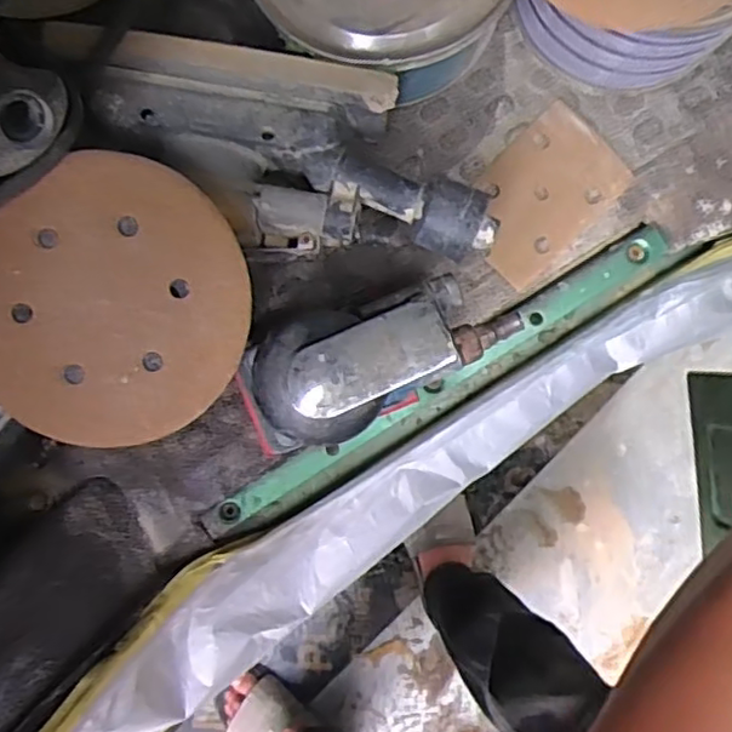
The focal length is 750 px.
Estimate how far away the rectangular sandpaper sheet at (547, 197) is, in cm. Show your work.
Endpoints: (601, 136), (487, 264)
Actual size ≈ 10.5 cm
Size in pixels = sqrt((601 - 487)^2 + (264 - 136)^2) = 171 px
Distance = focal length * actual size / size in pixels = 750 * 10.5 / 171 = 46.1 cm
